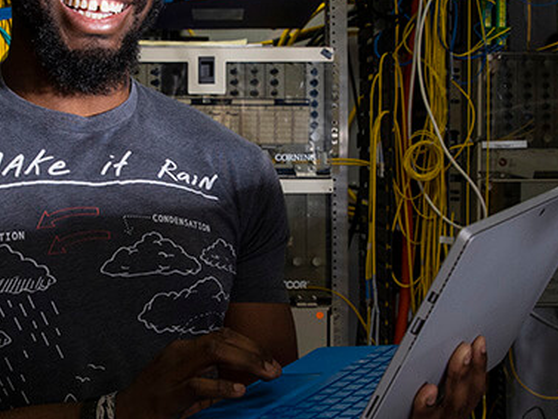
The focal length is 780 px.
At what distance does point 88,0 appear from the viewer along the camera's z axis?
113 centimetres

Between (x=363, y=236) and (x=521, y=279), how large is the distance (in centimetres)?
154

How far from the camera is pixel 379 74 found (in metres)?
2.30

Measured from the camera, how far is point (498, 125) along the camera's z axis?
7.19 feet

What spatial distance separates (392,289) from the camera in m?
2.26

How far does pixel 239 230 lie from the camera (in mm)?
1223

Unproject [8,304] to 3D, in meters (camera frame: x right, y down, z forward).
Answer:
(-0.36, 0.13, 1.00)

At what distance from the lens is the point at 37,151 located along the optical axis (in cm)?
108

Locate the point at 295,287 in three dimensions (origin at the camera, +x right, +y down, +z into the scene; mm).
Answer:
(37, 214, 2135)

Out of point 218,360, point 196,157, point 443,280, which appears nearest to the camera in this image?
point 443,280

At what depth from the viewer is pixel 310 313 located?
2.10 m

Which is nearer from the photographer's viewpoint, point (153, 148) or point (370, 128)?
point (153, 148)

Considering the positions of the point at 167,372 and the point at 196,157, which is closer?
the point at 167,372

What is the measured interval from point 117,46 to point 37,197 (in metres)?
0.26

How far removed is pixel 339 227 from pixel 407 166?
0.25m

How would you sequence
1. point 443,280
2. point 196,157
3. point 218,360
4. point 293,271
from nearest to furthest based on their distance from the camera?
point 443,280
point 218,360
point 196,157
point 293,271

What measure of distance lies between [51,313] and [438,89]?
1.39 m

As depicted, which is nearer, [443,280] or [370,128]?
[443,280]

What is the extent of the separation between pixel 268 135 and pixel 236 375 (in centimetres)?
134

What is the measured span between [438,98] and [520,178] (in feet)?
1.01

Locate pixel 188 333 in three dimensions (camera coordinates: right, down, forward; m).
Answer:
(-0.13, 0.18, 1.10)

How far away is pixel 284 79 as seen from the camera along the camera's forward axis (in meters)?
2.15

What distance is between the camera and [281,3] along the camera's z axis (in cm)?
213
